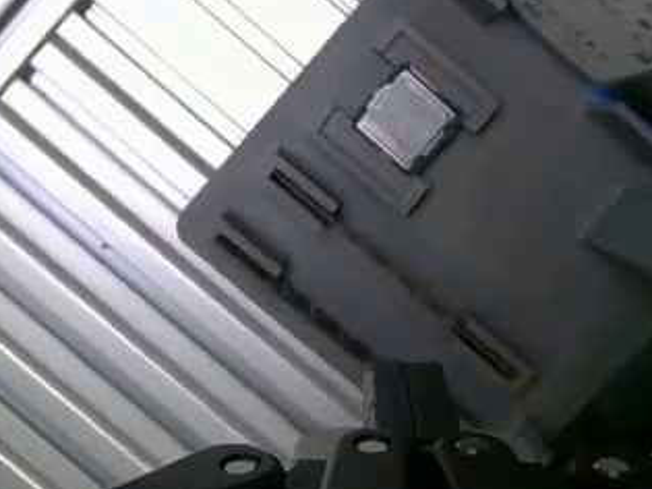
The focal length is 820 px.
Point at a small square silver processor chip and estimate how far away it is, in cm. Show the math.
Pixel: (406, 119)
Opposite edges: (376, 91), (436, 148)
Size in pixels = sqrt((436 - 376)^2 + (148 - 91)^2) = 83 px
Actual size: about 3.5 cm
Depth = focal length * actual size / size in pixels = 820 * 3.5 / 83 = 34.6 cm
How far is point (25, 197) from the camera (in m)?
0.369
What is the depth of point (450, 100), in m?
0.349
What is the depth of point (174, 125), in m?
0.368
